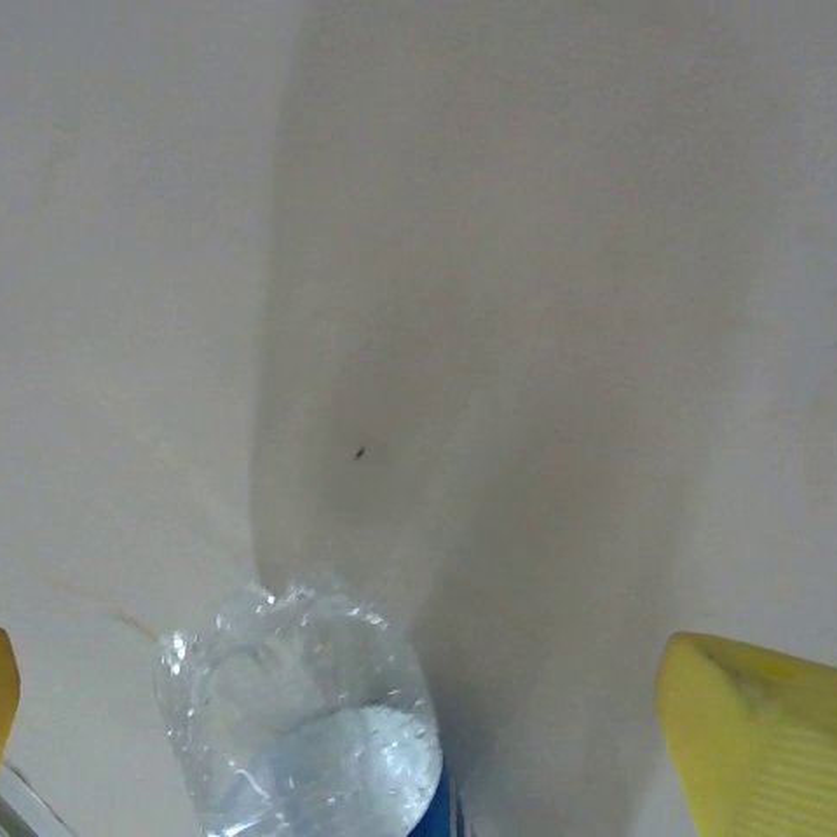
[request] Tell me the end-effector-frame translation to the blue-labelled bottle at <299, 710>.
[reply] 1.0 centimetres left, 8.2 centimetres down, 6.1 centimetres forward
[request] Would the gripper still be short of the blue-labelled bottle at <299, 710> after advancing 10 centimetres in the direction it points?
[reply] No
